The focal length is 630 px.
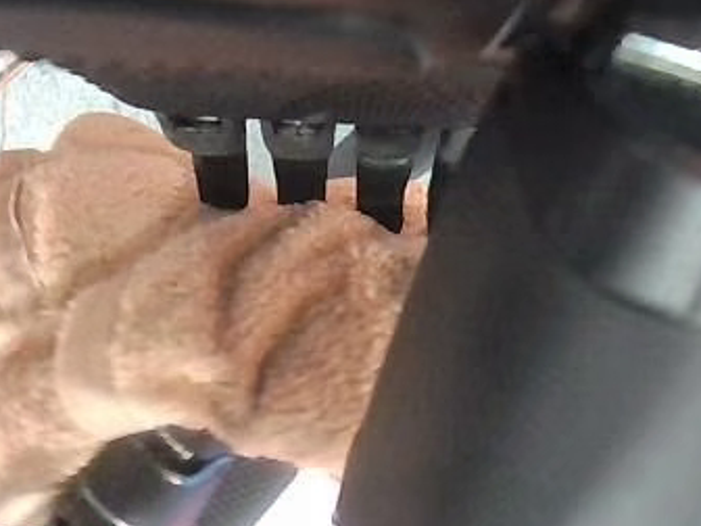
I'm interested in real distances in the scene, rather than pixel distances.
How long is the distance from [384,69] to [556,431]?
3.8 centimetres

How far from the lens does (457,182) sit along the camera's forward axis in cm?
7.4

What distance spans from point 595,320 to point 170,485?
130mm

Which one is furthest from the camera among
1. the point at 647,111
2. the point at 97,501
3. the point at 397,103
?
the point at 97,501

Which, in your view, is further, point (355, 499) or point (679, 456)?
point (355, 499)

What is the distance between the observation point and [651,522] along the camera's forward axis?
6.0 cm

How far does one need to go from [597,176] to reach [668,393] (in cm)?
2.0

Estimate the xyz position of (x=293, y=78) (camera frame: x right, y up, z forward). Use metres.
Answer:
(-0.006, 0.020, 0.069)

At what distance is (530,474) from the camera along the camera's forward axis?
0.061 meters

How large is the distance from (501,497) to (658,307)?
0.96 inches

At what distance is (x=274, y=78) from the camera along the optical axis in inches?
2.77

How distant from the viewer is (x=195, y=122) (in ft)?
0.346

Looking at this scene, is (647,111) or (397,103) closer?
(647,111)

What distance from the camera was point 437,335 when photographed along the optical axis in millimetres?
71

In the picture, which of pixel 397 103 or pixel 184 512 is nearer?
pixel 397 103

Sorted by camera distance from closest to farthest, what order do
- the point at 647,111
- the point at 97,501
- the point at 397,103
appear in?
the point at 647,111, the point at 397,103, the point at 97,501

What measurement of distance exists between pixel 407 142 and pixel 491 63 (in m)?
0.051

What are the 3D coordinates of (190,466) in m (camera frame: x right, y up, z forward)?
(-0.039, -0.051, 0.155)

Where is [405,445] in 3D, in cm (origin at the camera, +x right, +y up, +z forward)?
(0.7, -2.1, 7.3)

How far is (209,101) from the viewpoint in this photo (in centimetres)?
8.4

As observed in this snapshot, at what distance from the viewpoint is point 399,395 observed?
0.252 ft

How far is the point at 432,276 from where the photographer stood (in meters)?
0.074
